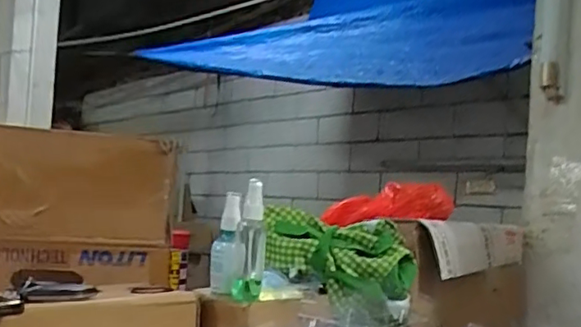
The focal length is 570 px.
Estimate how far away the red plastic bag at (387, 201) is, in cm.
88.3
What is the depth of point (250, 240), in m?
0.637
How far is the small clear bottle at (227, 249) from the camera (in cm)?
67.4
